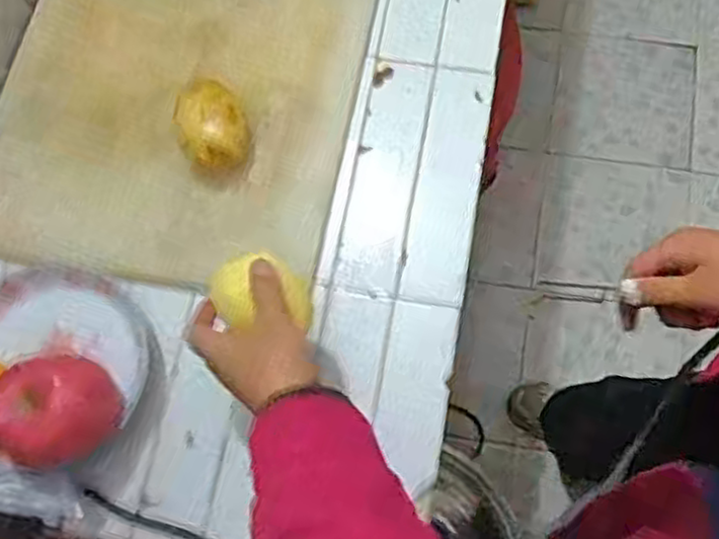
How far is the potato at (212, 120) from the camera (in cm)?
65.7
